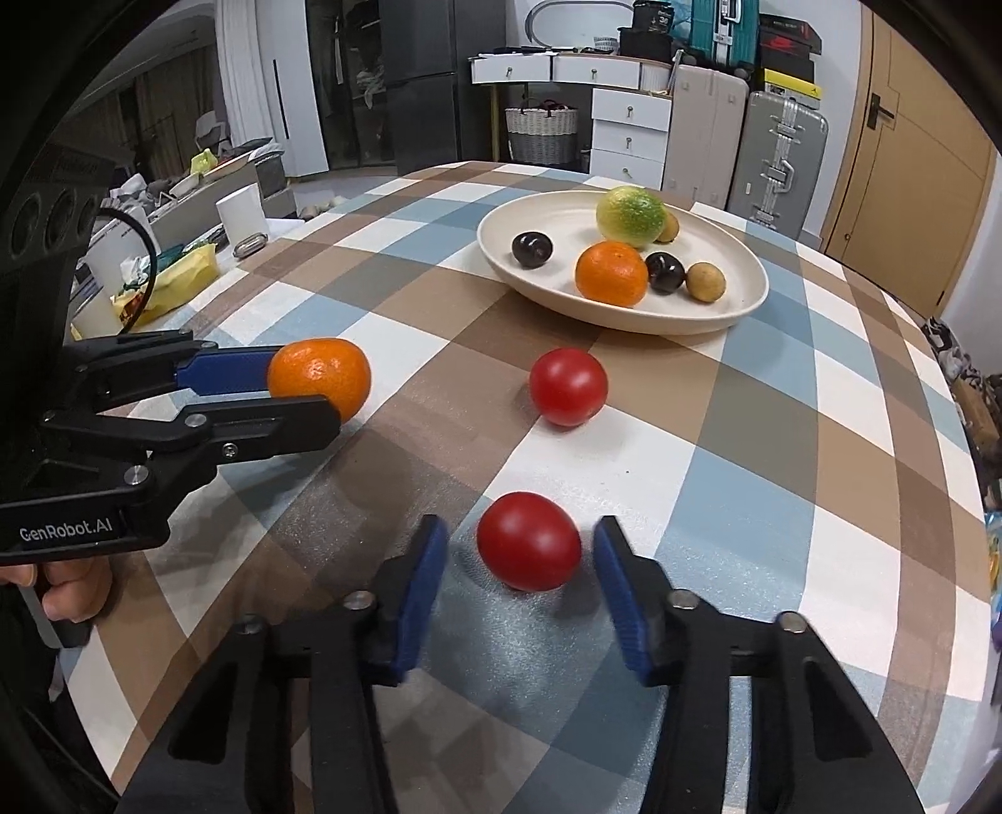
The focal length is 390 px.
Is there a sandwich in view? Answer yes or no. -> No.
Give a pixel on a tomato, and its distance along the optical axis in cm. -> 530,542, 10.3 cm
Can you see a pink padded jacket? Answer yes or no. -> No.
